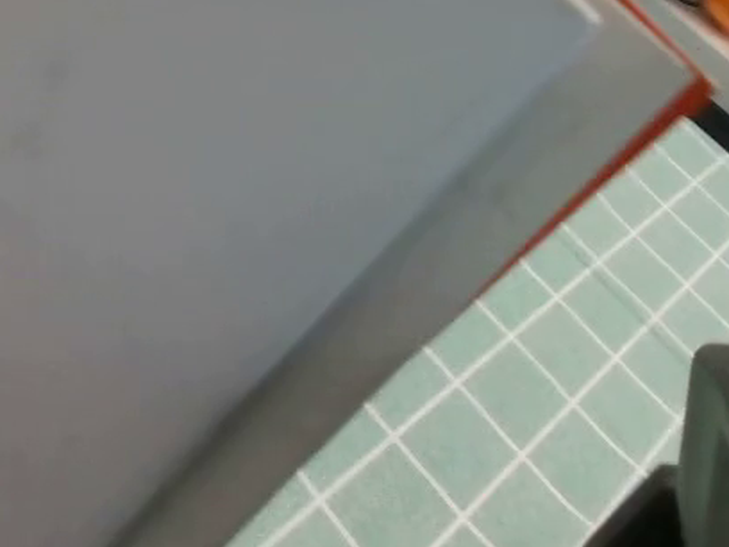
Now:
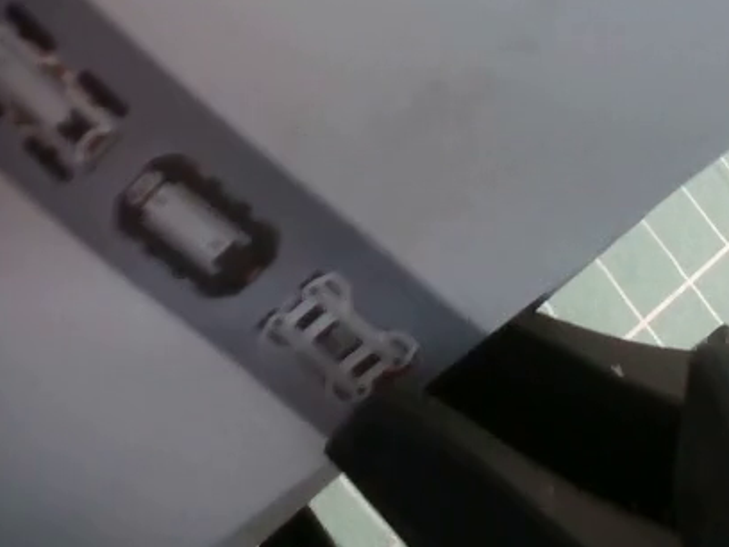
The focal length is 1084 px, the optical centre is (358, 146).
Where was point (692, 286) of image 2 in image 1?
[575, 413]
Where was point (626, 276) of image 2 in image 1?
[499, 408]
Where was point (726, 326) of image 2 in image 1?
[616, 453]
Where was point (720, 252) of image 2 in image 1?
[604, 373]
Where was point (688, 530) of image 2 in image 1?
on the gripper
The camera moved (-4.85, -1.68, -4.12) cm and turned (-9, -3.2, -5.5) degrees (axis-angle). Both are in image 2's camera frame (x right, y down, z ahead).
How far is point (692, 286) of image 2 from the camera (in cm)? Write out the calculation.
Same point in image 1: (575, 413)
Lens distortion: small
Corrected for the turn = (575, 413) rotated by (9, 3.2, 5.5) degrees = (614, 262)
Parallax in x = 614 - 692 = -78 px
Pixels from centre = 614 - 358 = 256 px
Depth = (focal length * move right - pixels from centre * move ahead) / parallax = (1084 * (-4.85) - 256 * (-4.12)) / (-78) = (-5257.4 - (-1054.72)) / (-78) = -4202.68 / (-78) = 53.9 cm
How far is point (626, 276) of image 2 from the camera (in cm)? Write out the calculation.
Same point in image 1: (499, 408)
Lens distortion: small
Corrected for the turn = (499, 408) rotated by (9, 3.2, 5.5) degrees = (539, 249)
Parallax in x = 539 - 626 = -87 px
Pixels from centre = 539 - 358 = 181 px
Depth = (focal length * move right - pixels from centre * move ahead) / parallax = (1084 * (-4.85) - 181 * (-4.12)) / (-87) = (-5257.4 - (-745.72)) / (-87) = -4511.68 / (-87) = 51.9 cm
